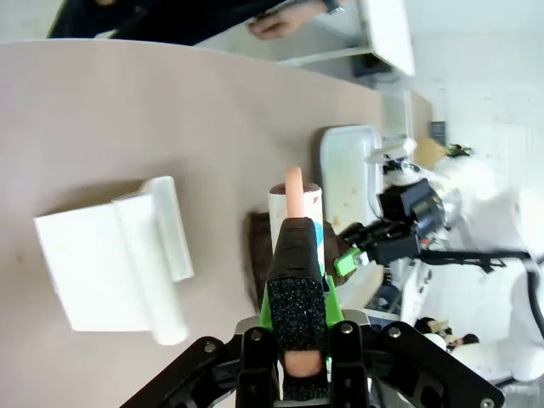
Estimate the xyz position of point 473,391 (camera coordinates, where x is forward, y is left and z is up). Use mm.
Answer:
(68, -58, -51)

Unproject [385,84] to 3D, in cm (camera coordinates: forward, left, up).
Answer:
(331.6, -129.5, 164.1)

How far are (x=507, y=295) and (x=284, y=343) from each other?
4.013 m

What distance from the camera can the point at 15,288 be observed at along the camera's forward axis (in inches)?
6.78

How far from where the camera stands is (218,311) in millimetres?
363

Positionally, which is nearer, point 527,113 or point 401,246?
point 401,246

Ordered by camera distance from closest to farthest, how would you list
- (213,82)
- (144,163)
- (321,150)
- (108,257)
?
(108,257), (144,163), (213,82), (321,150)

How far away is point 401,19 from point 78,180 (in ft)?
4.755

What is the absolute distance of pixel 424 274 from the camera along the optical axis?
2392 mm

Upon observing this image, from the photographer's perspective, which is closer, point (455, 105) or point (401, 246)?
point (401, 246)

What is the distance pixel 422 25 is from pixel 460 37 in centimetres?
47.4

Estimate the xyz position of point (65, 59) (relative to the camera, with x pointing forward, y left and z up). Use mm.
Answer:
(184, 175, 132)

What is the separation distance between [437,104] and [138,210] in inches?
149.07

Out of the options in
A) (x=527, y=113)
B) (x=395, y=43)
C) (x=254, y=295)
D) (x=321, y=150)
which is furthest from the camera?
(x=527, y=113)

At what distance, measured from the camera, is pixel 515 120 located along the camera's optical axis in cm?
258.7

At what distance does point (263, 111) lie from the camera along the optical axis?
0.401m

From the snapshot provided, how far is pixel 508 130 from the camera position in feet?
8.770

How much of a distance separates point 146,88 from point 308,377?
27.5 centimetres

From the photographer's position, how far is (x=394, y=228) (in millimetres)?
365

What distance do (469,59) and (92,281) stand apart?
393.9 centimetres

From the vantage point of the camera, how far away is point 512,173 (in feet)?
8.978

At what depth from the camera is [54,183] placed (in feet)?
0.649

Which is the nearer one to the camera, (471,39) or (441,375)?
(441,375)
